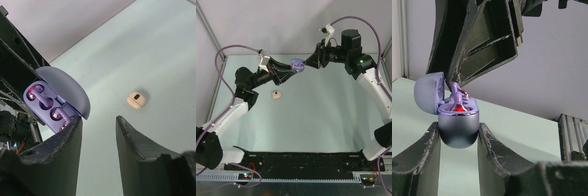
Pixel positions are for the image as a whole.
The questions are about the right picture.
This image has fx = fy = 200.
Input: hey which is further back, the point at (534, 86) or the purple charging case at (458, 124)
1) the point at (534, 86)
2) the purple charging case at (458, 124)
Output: 1)
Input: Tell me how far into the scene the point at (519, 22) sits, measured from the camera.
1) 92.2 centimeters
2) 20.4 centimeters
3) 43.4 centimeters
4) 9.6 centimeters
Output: 2)
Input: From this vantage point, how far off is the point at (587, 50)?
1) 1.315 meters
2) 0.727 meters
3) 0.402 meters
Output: 2)
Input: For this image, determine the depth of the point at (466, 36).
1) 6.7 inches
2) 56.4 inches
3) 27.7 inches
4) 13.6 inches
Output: 1)
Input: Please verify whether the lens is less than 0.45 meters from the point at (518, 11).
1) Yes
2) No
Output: 1)
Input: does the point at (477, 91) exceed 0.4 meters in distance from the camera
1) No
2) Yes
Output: 2)
